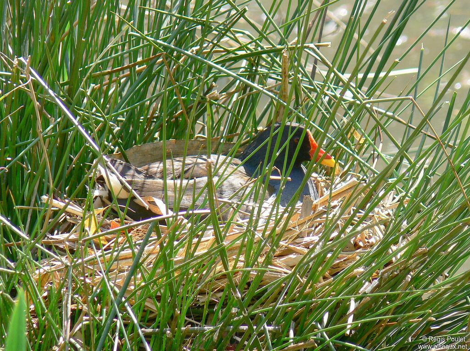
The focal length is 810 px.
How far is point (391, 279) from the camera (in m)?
0.639
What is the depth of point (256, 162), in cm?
104.6
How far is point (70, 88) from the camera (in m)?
0.763
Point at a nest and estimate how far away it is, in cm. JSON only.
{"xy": [204, 242], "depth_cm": 74.0}
